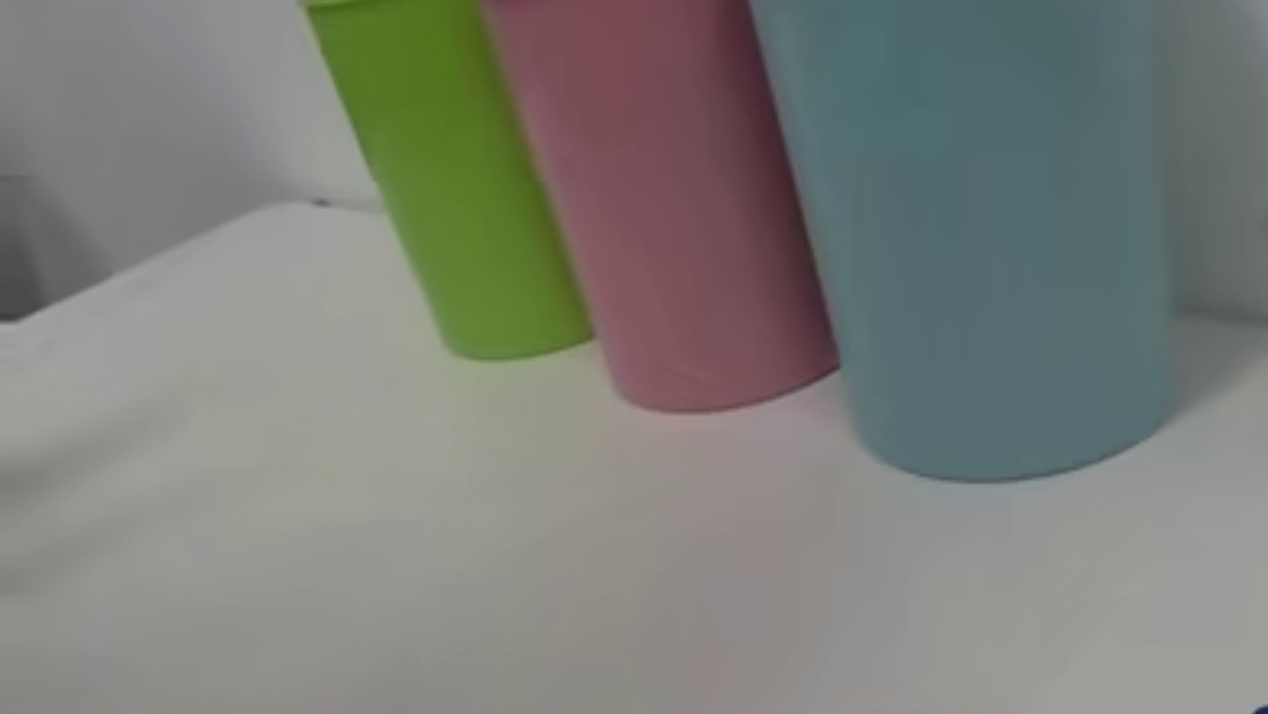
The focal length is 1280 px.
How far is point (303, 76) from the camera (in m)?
1.05
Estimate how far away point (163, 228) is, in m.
1.41
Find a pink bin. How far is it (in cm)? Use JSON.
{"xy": [640, 82], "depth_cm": 56.1}
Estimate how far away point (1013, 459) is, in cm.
52.9
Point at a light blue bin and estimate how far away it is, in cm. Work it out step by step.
Location: (971, 118)
Edge pixels: (805, 203), (1155, 148)
Apparent size = sqrt((1155 - 805)^2 + (203 - 148)^2) = 354 px
True size: about 13.7 cm
Depth = focal length * true size / apparent size = 1280 * 13.7 / 354 = 49.5 cm
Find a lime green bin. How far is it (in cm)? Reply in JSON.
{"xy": [413, 69], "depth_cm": 67.4}
